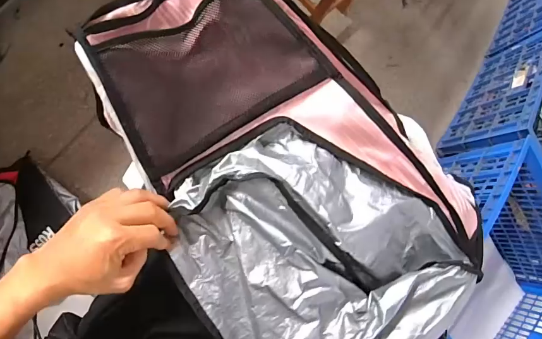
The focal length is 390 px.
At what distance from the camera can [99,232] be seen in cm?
31.9

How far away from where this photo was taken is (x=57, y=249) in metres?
0.32

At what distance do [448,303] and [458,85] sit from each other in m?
1.27

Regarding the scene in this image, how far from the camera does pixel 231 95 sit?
424 millimetres

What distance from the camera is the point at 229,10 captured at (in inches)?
16.49

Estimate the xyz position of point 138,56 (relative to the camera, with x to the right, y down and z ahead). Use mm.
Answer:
(-131, -116, 365)

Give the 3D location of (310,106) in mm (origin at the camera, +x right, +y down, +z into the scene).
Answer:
(46, -70, 438)

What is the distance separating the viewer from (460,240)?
49.8cm

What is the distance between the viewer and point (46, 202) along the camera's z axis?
36.98 inches

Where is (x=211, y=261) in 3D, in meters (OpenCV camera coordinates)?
(-0.063, 0.101, 0.415)

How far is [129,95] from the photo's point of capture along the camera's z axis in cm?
36.5

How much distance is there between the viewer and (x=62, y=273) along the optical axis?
310mm

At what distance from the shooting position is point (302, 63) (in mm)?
434

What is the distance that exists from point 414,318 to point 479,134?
96.5 cm

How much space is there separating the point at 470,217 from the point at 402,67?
989 millimetres

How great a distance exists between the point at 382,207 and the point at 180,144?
24.0 cm
